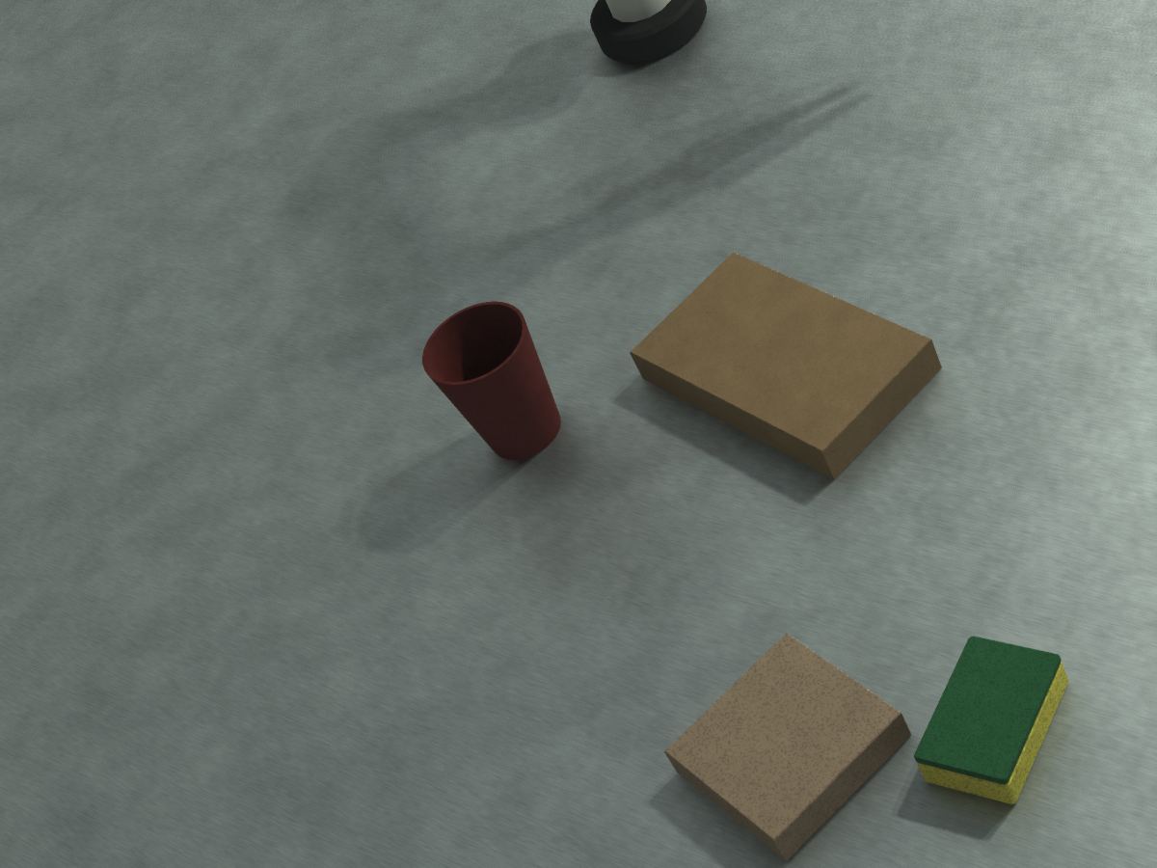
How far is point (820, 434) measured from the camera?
154.4 cm

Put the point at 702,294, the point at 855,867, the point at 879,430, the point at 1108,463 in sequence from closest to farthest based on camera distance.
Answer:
1. the point at 855,867
2. the point at 1108,463
3. the point at 879,430
4. the point at 702,294

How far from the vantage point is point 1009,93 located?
5.829ft

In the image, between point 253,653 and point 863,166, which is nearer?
point 253,653

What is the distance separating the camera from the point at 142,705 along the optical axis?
167.4 centimetres

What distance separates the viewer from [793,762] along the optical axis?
1364mm

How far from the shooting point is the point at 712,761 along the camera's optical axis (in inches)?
54.70

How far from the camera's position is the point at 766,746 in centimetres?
138.1

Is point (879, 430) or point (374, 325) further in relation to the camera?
point (374, 325)

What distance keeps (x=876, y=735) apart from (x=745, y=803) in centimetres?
9.8

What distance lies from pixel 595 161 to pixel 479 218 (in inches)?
4.82

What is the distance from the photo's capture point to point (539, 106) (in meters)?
2.028

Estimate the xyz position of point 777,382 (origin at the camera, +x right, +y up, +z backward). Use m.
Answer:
(0.156, 0.040, -1.598)

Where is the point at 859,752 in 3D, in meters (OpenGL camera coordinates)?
(0.186, -0.211, -1.350)

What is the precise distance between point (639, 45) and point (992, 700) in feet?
2.902

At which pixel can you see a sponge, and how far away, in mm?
[991,718], 1326 mm

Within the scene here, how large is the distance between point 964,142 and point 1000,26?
153 millimetres

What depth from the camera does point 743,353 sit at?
5.361ft
